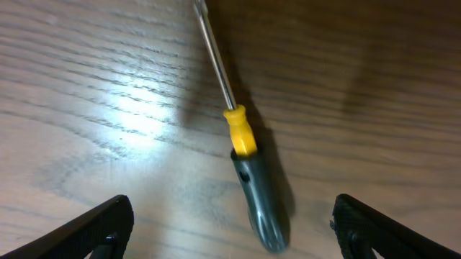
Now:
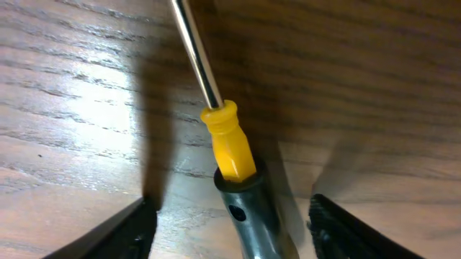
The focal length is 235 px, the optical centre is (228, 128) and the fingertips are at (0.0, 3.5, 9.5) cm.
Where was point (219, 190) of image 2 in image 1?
[233, 161]
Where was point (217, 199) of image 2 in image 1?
[232, 173]
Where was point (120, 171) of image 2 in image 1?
[168, 151]
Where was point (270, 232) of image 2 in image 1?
[266, 192]
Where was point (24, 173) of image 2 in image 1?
[109, 150]
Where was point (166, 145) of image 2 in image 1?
[200, 134]
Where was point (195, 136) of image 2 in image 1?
[218, 128]
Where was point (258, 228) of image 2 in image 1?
[258, 187]
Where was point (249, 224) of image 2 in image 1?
[252, 185]
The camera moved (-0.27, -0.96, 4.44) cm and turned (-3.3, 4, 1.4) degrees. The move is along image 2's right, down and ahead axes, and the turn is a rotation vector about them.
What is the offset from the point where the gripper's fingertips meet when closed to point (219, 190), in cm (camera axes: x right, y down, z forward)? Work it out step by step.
Same point in image 1: (233, 161)
Lens distortion: small
Corrected for the turn = (233, 161) rotated by (3.3, -4, -1.4) degrees = (217, 147)
Parallax in y = 147 - 190 = -43 px
Pixels from centre = 147 - 128 = 19 px
Depth = (focal length · move down - pixels from centre · move ahead) / parallax = (235 · (-0.96) - 19 · 4.44) / (-43) = (-225.6 - 84.36) / (-43) = -309.96 / (-43) = 7.2 cm
Right of the camera = (x - centre x) · depth / focal length = (219 - 228) · 7.2 / 235 = -0.3 cm
Down from the camera = (y - centre y) · depth / focal length = (190 - 128) · 7.2 / 235 = 1.9 cm
Offset = (right, down, depth) - fingertips = (-0.3, 1.9, 7.2) - (0.0, 3.5, 9.5) = (-0.3, -1.6, -2.3) cm
Would closing now pinch that exact spot? no
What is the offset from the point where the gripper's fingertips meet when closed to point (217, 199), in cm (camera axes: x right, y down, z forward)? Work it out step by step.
Same point in image 1: (232, 173)
Lens distortion: small
Corrected for the turn = (232, 173) rotated by (3.3, -4, -1.4) degrees = (217, 159)
Parallax in y = 159 - 199 = -40 px
Pixels from centre = 159 - 128 = 31 px
Depth = (focal length · move down - pixels from centre · move ahead) / parallax = (235 · (-0.96) - 31 · 4.44) / (-40) = (-225.6 - 137.64) / (-40) = -363.24 / (-40) = 9.1 cm
Right of the camera = (x - centre x) · depth / focal length = (217 - 228) · 9.1 / 235 = -0.4 cm
Down from the camera = (y - centre y) · depth / focal length = (199 - 128) · 9.1 / 235 = 2.7 cm
Offset = (right, down, depth) - fingertips = (-0.4, 2.7, 9.1) - (0.0, 3.5, 9.5) = (-0.4, -0.8, -0.4) cm
Would closing now pinch that exact spot? yes
